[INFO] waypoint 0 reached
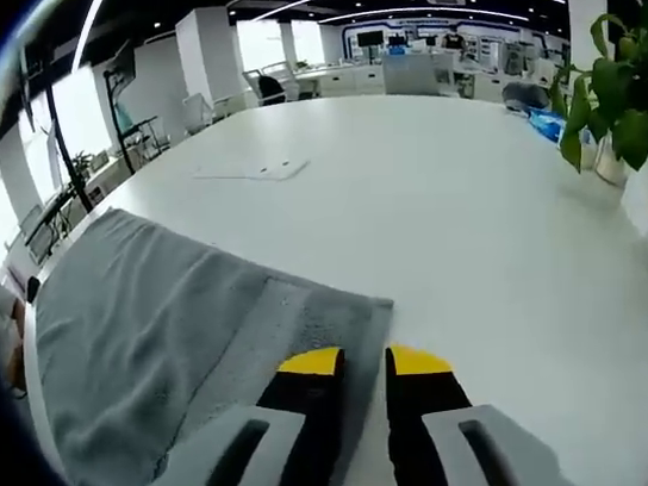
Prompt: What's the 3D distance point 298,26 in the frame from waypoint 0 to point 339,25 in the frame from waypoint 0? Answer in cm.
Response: I'd say 111.2 cm.

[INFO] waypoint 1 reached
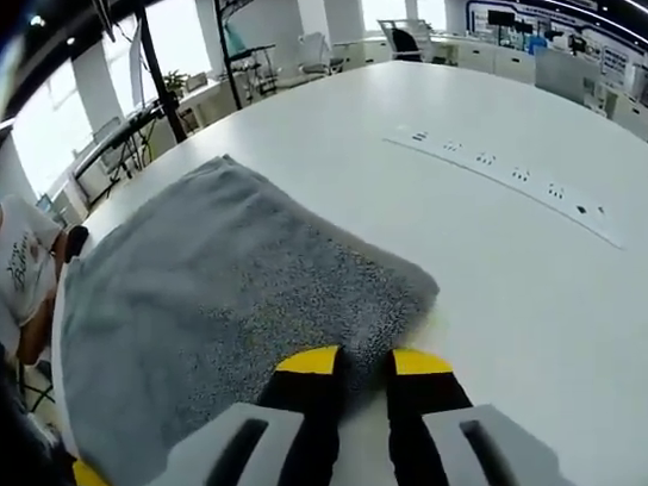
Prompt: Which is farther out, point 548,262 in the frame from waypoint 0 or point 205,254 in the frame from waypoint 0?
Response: Point 205,254 in the frame from waypoint 0 is further.

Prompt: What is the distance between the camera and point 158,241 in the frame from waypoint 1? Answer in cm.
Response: Roughly 23.6 cm from the viewpoint.

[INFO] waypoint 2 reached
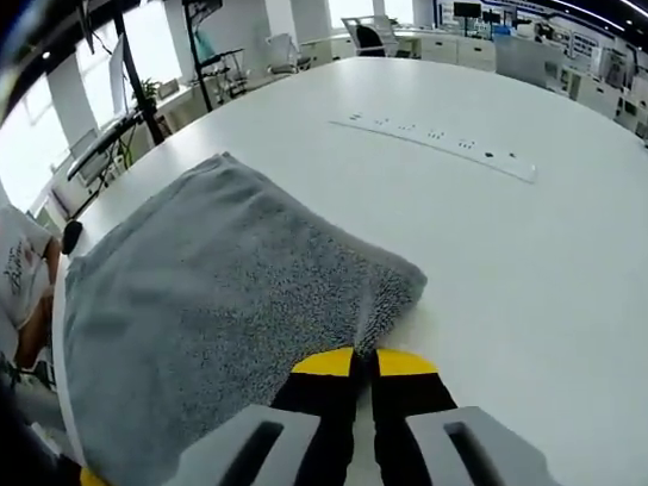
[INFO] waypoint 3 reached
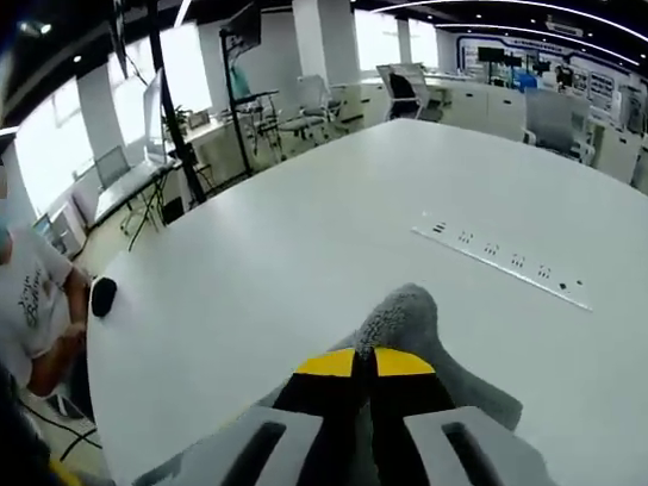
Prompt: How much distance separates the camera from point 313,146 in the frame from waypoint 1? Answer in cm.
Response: I'd estimate 29.6 cm.

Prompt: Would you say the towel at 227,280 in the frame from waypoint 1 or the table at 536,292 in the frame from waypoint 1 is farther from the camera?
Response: I'd go with the towel.

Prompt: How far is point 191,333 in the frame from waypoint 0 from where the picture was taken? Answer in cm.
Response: I'd say 16.4 cm.

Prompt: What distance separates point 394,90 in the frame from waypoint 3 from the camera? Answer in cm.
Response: The camera is 195.4 cm from point 394,90 in the frame from waypoint 3.

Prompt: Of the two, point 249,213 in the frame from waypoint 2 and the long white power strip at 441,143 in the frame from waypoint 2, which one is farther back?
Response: The more distant is the long white power strip at 441,143 in the frame from waypoint 2.

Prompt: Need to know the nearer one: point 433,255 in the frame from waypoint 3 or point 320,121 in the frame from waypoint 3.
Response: Pretty sure it's point 433,255 in the frame from waypoint 3.

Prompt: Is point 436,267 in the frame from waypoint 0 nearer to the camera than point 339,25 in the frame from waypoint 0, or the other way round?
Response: That's point 436,267 in the frame from waypoint 0.

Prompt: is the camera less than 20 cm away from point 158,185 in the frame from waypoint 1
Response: Nope.

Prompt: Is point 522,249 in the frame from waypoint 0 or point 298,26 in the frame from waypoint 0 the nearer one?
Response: That's point 522,249 in the frame from waypoint 0.

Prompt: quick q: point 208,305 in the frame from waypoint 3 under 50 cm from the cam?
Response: Yep.

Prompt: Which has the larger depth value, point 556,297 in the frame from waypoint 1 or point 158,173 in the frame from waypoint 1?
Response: It's point 158,173 in the frame from waypoint 1.

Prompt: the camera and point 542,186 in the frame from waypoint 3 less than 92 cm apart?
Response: Yep.

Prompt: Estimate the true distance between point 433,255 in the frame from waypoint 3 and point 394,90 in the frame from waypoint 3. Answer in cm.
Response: approx 224.3 cm

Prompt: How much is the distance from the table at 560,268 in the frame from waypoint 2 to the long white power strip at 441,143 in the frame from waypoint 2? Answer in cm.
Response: roughly 19.3 cm

